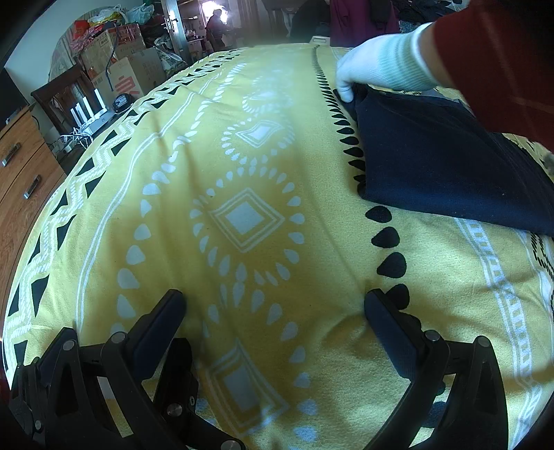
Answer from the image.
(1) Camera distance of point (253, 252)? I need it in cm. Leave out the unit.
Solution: 10.1
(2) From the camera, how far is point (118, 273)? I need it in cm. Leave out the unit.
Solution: 10.0
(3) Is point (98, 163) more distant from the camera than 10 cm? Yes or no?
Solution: yes
